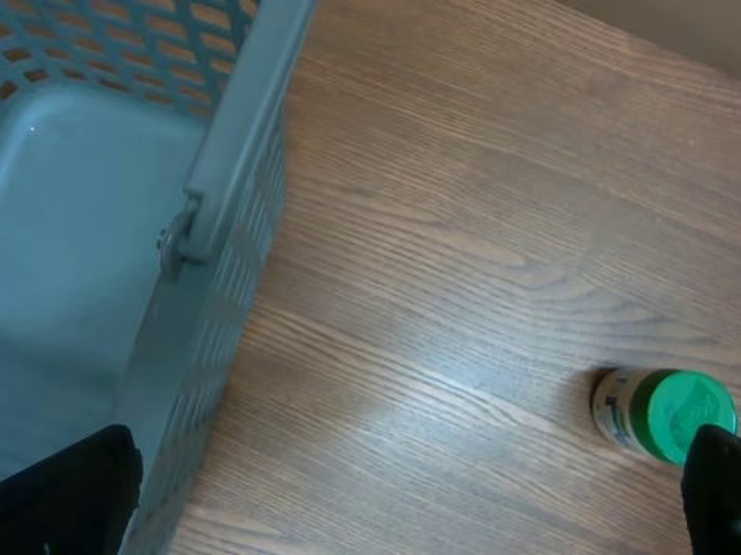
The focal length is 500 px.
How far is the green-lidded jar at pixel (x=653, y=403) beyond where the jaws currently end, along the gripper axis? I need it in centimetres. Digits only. 15.9
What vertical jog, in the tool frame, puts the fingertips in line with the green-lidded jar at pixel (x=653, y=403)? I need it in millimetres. down: 121
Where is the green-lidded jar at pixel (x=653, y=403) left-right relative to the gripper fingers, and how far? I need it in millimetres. right: 157
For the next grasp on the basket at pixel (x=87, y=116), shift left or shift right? left
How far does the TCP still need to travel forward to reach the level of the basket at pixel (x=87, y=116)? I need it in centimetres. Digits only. 36.7
